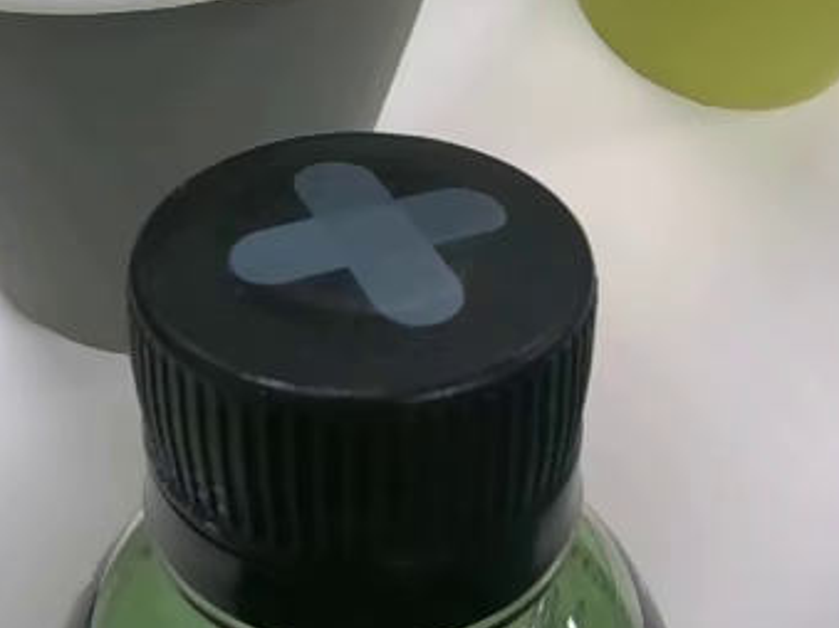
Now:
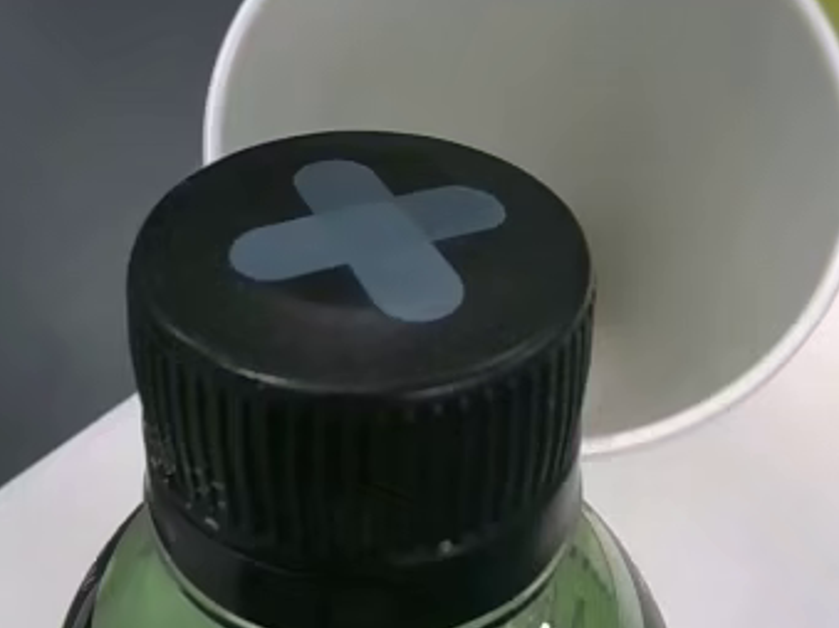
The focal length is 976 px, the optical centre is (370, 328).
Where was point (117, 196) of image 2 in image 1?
out of view
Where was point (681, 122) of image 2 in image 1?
out of view
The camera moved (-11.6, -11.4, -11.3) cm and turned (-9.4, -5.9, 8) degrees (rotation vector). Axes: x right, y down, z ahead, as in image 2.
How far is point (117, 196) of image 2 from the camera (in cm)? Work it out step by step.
Same point in image 1: out of view, so can't triangulate
Depth by eye ≈ 131.7 cm
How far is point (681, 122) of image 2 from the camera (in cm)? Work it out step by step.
Same point in image 1: out of view, so can't triangulate
Depth by eye ≈ 39.9 cm
